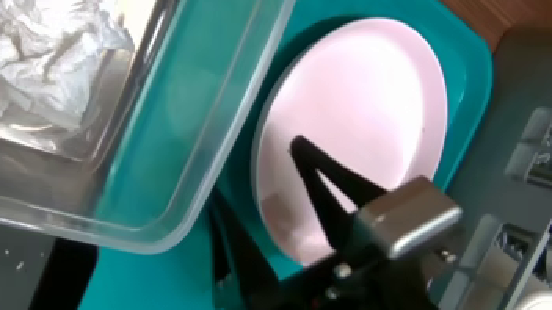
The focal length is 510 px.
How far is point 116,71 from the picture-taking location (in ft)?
0.896

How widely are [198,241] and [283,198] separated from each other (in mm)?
70

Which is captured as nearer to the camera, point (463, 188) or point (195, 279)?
point (195, 279)

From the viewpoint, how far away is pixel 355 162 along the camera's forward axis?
41.1 centimetres

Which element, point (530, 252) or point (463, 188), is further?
point (463, 188)

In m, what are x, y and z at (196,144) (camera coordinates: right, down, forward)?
(-0.035, -0.004, 0.219)

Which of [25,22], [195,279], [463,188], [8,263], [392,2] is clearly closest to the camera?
[25,22]

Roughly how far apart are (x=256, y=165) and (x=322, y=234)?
9.9 centimetres

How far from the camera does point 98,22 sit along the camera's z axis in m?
0.213

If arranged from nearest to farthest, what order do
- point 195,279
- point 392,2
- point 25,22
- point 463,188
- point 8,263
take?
point 25,22
point 8,263
point 195,279
point 392,2
point 463,188

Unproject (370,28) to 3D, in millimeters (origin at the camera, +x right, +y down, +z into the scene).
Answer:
(63, -85, 367)

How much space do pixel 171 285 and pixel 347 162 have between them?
0.164 m

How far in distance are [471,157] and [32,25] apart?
0.387 meters

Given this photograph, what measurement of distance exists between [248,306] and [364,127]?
0.198m

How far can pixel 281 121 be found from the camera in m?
0.354

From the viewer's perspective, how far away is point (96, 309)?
310 mm

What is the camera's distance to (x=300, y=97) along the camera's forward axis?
1.179 feet

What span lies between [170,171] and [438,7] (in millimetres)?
267

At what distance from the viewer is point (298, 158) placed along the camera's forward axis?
33.2 centimetres

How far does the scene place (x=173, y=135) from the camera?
0.246m

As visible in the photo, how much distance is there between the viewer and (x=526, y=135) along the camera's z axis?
45.2 centimetres

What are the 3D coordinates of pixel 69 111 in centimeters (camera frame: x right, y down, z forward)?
(-9.1, -1.9, 21.6)

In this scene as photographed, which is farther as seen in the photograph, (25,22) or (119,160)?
(119,160)
